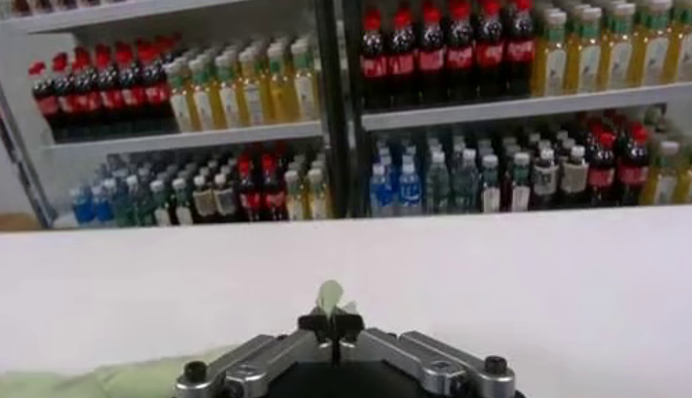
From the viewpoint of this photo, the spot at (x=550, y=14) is 1127 mm away.
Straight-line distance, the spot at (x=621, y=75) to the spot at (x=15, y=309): 1289 mm.
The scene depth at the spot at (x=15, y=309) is 467 mm.
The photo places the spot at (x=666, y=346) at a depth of 345 mm.
